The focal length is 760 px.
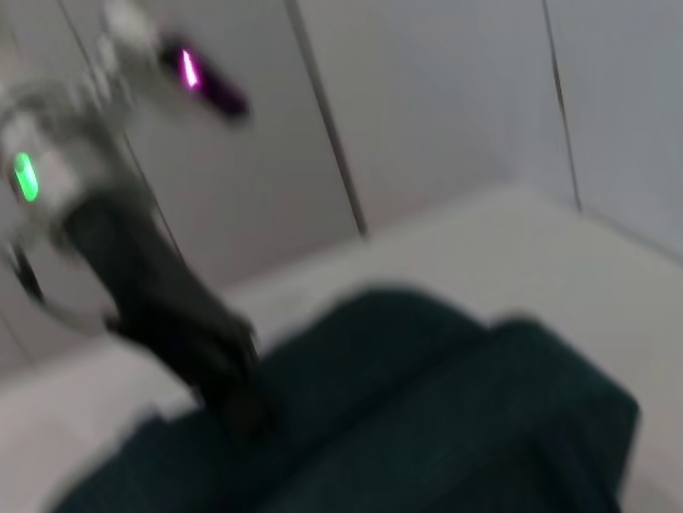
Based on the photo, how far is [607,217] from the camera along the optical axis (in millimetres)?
691

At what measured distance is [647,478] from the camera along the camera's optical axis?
0.462 meters

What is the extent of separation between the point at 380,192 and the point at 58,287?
691 millimetres

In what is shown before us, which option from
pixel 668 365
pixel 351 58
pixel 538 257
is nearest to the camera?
pixel 668 365

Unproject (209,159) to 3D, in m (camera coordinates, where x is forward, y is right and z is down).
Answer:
(1.468, -0.255, -0.187)

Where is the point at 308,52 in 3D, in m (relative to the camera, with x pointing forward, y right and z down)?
(1.402, -0.060, -0.377)

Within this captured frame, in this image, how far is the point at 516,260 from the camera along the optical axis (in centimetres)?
71.6

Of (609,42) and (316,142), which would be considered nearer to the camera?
(609,42)

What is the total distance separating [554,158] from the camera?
28.20 inches

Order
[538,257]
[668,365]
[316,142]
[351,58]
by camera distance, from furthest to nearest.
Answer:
[316,142] > [351,58] > [538,257] > [668,365]

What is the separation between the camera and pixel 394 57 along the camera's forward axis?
966mm

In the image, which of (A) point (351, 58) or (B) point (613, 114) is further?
(A) point (351, 58)

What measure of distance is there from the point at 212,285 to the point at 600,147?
1082 millimetres

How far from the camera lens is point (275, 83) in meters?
1.426

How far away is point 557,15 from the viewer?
0.604 m

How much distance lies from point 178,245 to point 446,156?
744mm

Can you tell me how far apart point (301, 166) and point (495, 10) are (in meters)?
0.851

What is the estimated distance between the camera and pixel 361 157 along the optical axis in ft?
4.435

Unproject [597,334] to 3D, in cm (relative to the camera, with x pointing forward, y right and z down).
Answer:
(58.8, 19.7, 6.0)

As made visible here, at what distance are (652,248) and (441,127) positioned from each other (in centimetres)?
34.9

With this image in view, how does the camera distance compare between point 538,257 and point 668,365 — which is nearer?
point 668,365

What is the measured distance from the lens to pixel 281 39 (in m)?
1.392

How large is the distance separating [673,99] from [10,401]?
0.631 metres
